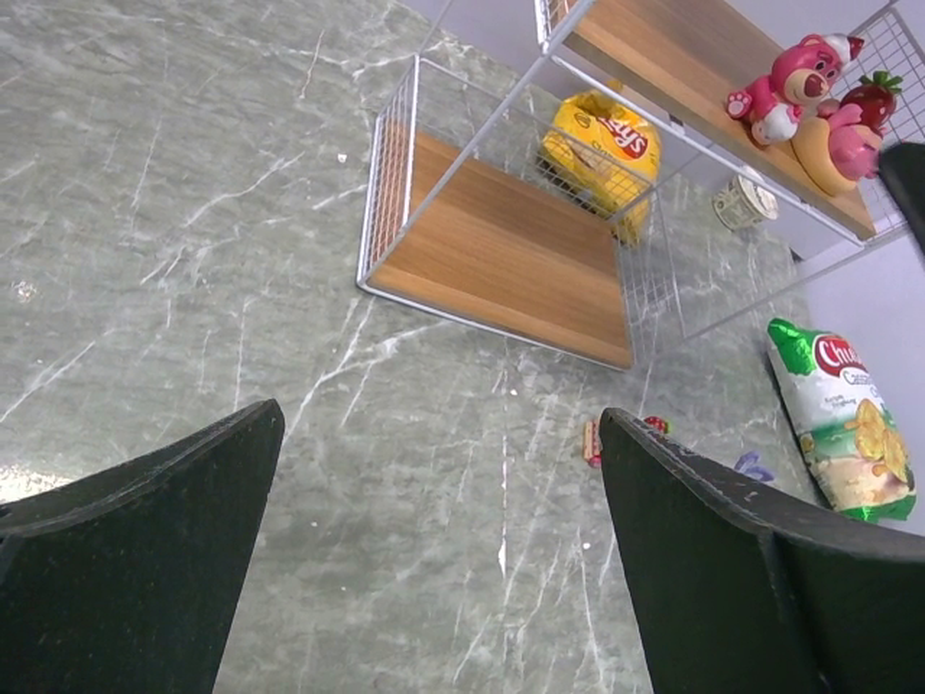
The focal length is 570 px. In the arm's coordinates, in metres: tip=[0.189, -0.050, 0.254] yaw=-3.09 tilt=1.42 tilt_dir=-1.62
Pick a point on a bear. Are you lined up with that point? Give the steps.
Bear: at (791, 97)
Going straight down, the gripper lands at: (223, 549)
Error right in the picture ≈ 0.202 m
Error up in the picture ≈ 0.231 m
Picture right, in the arm's axes = (cos(yaw), sin(yaw)) = (cos(-3.09), sin(-3.09)) = (-0.999, -0.052)
Picture up, in the arm's axes = (-sin(yaw), cos(yaw)) = (0.052, -0.999)
Move = error right · picture right + error up · picture up = 0.202 · (-0.999, -0.052) + 0.231 · (0.052, -0.999) = (-0.190, -0.241) m
New position = tip + move = (0.189, -0.050) + (-0.190, -0.241) = (-0.001, -0.291) m
Length of the move = √((-0.190)² + (-0.241)²) = 0.307 m
Lined up (within 0.02 m)? 0.307 ≥ 0.02, so no
